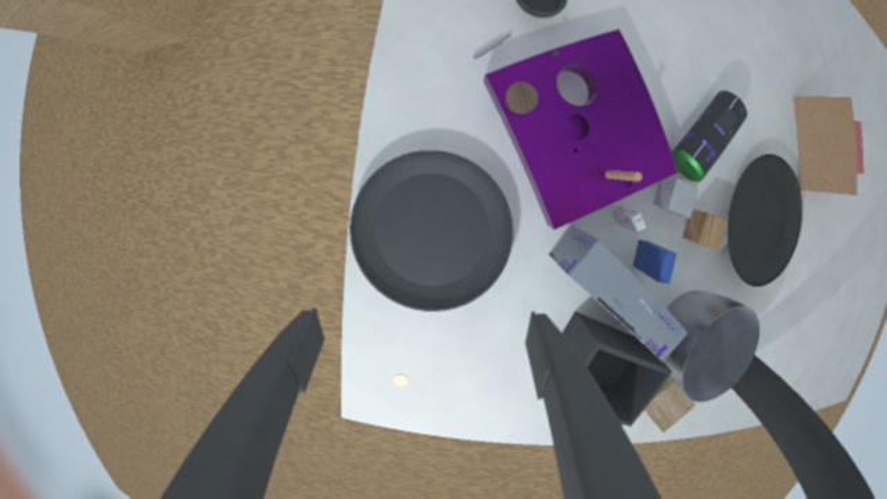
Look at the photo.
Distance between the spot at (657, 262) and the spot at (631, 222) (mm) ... 59 mm
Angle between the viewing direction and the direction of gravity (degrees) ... 14°
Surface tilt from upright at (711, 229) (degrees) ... 89°
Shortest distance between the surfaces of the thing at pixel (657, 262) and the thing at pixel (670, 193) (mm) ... 46 mm
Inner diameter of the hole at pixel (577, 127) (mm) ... 29 mm
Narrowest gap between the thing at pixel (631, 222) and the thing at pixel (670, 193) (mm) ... 46 mm
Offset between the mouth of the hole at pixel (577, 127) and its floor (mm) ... 18 mm
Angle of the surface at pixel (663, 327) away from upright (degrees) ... 90°
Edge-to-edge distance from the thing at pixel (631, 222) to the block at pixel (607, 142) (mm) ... 16 mm
